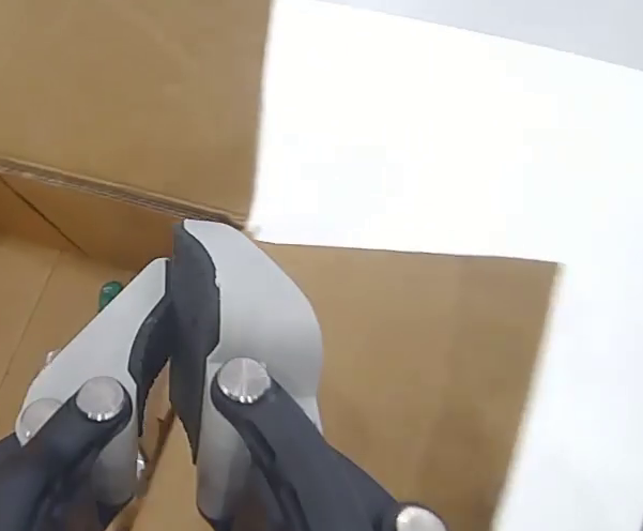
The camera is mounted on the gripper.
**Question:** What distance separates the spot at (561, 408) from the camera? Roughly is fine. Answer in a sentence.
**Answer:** The z-distance from the camera to the spot at (561, 408) is 14 inches.

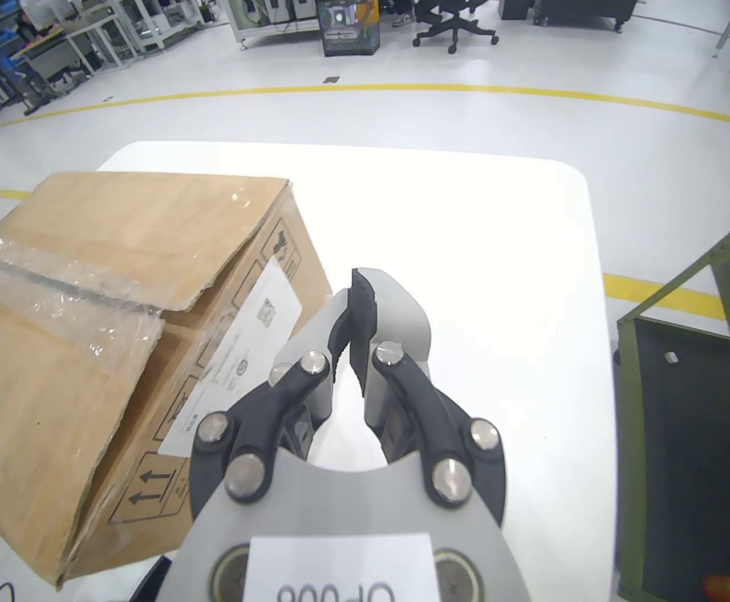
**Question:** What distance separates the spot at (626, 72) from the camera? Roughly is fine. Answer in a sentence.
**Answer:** The z-distance from the camera to the spot at (626, 72) is 67 inches.

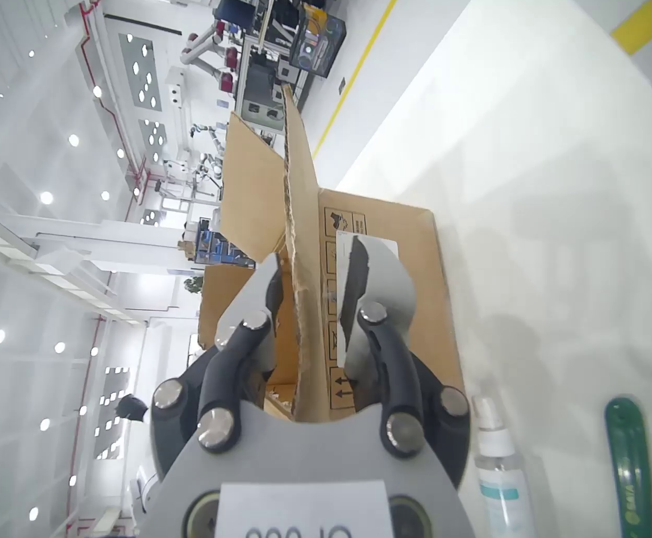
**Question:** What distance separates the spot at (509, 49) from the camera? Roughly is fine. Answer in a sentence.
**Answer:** The z-distance from the camera to the spot at (509, 49) is 9 inches.

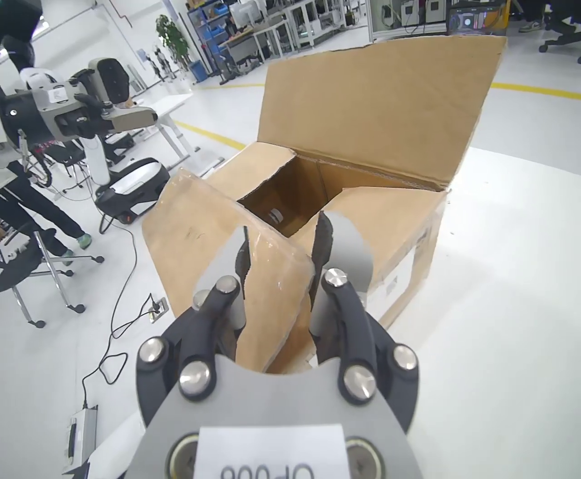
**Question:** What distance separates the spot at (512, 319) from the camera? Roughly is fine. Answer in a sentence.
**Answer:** The z-distance from the camera to the spot at (512, 319) is 9 inches.

